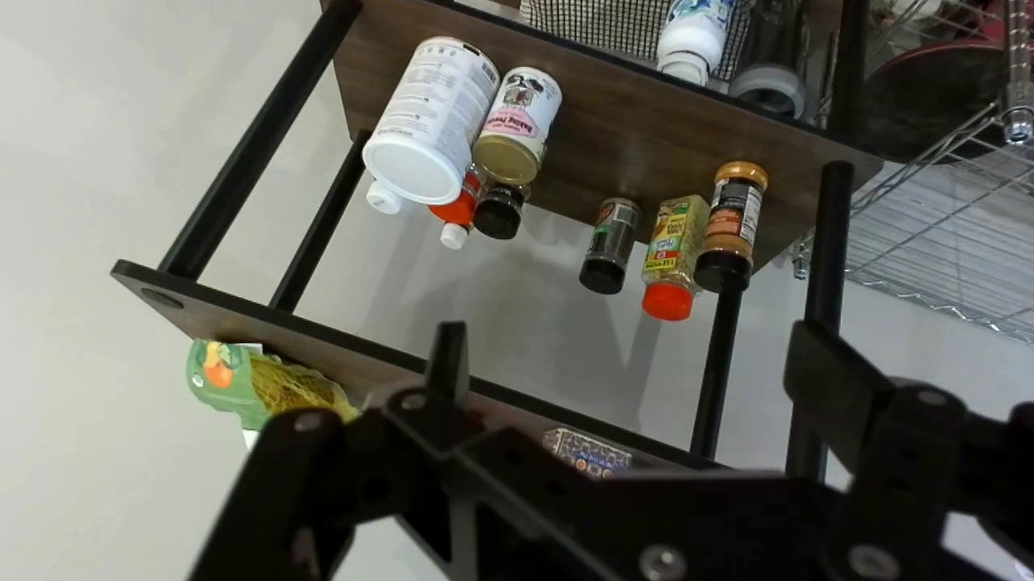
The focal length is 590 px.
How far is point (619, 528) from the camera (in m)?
0.07
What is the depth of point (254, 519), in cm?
8.5
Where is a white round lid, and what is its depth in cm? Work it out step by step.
Location: (407, 164)
Opposite edges: (364, 158), (461, 181)
Size in pixels = √((461 - 364)² + (181 - 158)²) = 100 px
Physical size ≈ 10.3 cm
Depth = focal length × physical size / size in pixels = 590 × 10.3 / 100 = 60.8 cm
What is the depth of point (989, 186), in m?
1.10
